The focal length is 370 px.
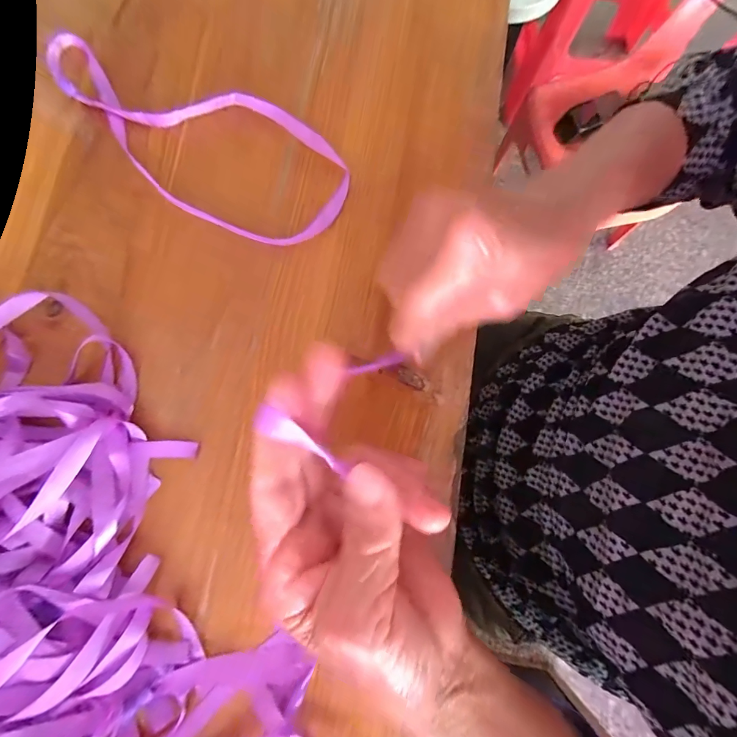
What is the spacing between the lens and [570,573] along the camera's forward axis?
23.1 centimetres

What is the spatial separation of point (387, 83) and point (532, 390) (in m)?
0.271

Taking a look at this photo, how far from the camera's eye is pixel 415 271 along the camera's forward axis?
0.176 metres

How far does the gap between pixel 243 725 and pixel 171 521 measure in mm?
112

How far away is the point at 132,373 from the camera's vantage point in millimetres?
227

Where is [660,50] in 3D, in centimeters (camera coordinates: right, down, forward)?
(58.5, -63.7, 73.8)

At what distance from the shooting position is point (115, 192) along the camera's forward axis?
0.252 meters

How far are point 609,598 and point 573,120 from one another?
2.793 feet

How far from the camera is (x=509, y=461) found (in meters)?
0.300

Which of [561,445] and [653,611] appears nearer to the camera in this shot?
[653,611]

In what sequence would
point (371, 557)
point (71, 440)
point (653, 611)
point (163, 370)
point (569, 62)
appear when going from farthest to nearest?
point (569, 62) → point (163, 370) → point (71, 440) → point (653, 611) → point (371, 557)

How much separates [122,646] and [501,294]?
0.263 metres

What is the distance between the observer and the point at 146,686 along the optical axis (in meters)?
0.193

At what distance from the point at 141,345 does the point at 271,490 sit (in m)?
0.156

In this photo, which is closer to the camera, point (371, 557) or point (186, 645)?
point (371, 557)

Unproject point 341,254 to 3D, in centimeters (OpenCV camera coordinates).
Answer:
(-1.8, -7.9, 25.5)

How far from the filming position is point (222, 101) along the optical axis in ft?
0.863

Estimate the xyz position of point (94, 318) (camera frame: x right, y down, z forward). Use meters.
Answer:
(-0.171, -0.031, 0.229)

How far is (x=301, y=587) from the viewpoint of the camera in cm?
13.8

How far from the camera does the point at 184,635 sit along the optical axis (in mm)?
205

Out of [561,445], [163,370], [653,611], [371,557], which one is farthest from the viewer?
[561,445]

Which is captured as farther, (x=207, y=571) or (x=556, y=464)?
(x=556, y=464)

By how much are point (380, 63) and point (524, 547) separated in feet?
1.287
